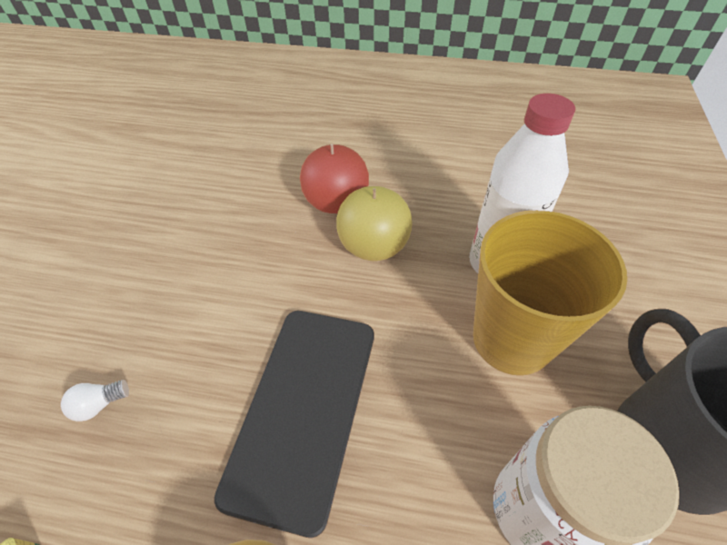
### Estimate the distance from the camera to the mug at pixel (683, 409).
Approximately 25.4 centimetres.

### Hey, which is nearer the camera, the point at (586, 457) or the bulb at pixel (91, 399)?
The point at (586, 457).

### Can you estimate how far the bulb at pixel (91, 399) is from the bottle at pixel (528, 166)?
Approximately 35.5 centimetres.

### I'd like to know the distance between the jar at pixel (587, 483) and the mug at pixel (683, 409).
Approximately 8.9 centimetres.

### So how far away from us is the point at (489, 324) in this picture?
Approximately 32.0 centimetres.

